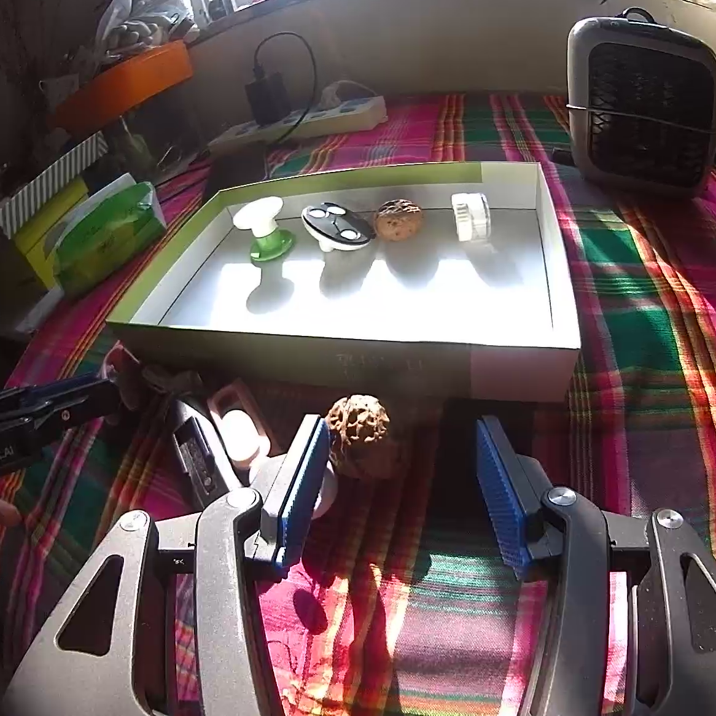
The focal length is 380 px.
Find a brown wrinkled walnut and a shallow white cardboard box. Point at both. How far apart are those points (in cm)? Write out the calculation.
Brown wrinkled walnut: pixel (363, 448), depth ≈ 11.9 cm
Shallow white cardboard box: pixel (431, 312), depth ≈ 18.6 cm
Offset across the image ≈ 5.5 cm
Depth offset = 18.6 - 11.9 = 6.7 cm
Straight-line distance = √(offset across the image² + depth offset²) = √(5.5² + 6.7²) = 8.7 cm
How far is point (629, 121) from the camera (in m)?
0.196
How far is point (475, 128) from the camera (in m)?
0.360
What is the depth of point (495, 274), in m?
0.197
